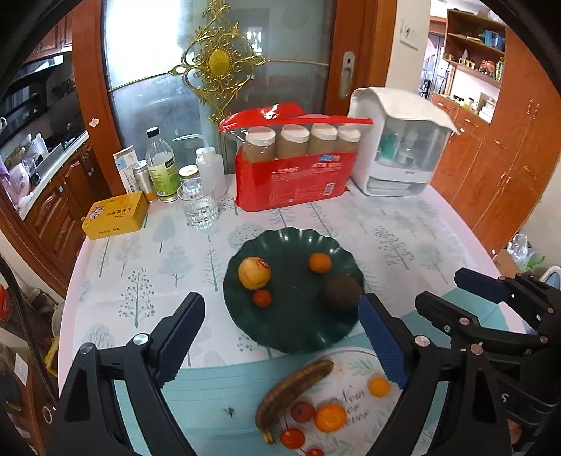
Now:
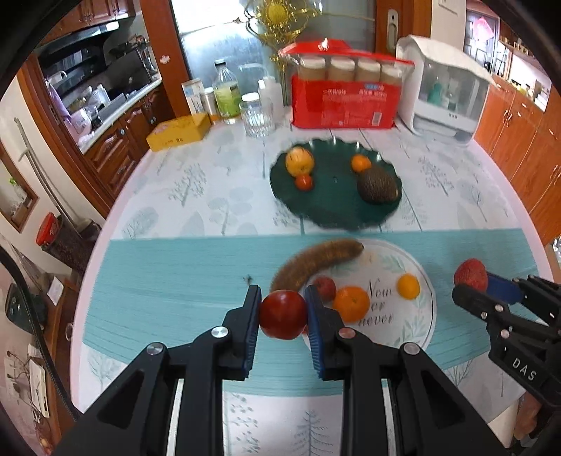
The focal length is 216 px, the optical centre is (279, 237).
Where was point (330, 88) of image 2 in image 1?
[280, 168]
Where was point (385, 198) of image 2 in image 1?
[350, 306]
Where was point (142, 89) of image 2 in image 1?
[79, 137]
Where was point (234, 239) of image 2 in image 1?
[203, 370]
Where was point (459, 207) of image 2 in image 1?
[420, 279]
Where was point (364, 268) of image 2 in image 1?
[336, 379]
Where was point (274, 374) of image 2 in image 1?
out of view
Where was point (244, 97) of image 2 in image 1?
[181, 172]
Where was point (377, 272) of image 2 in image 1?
[348, 379]
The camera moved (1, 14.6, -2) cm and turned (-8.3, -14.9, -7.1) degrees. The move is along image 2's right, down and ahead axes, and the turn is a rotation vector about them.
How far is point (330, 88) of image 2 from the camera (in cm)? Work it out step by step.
In image 1: (280, 168)
Lens distortion: too large to triangulate
Depth ≈ 38.5 cm
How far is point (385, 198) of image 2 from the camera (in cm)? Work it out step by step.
In image 1: (350, 306)
Lens distortion: too large to triangulate
Depth ≈ 31.0 cm
